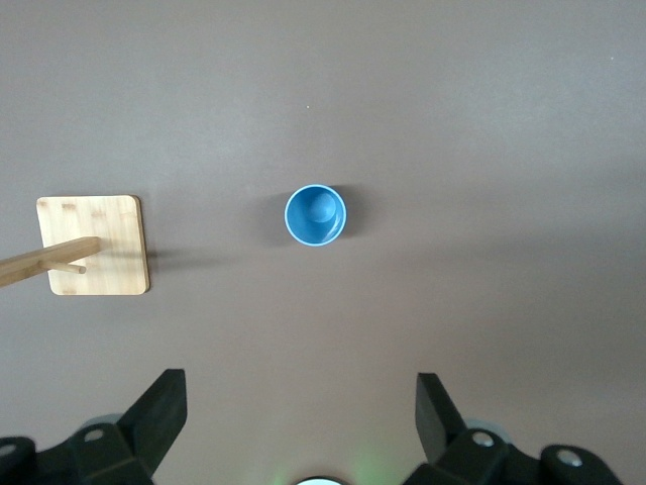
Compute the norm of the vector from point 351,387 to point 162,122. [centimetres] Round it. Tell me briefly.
The vector from point 351,387 to point 162,122 has a length of 52 cm.
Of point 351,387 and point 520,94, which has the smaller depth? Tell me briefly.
Checking point 351,387 against point 520,94, the one with less depth is point 520,94.
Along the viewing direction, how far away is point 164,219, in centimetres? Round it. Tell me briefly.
The estimated depth of point 164,219 from the camera is 62 cm.
